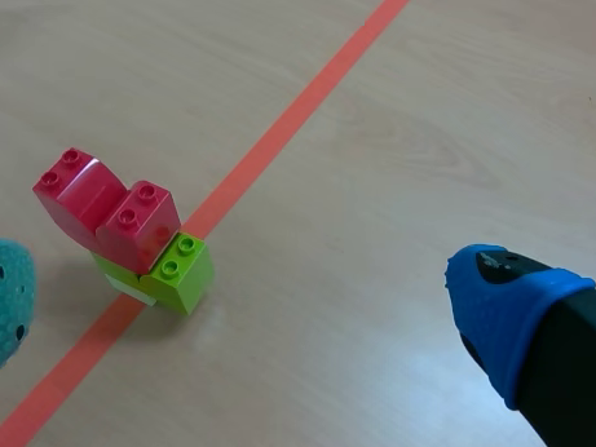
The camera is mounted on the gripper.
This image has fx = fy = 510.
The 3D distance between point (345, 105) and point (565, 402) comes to 364 mm.
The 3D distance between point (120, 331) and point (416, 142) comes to 257 mm.
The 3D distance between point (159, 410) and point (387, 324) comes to 147 mm.
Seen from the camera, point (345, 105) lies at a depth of 421 mm.
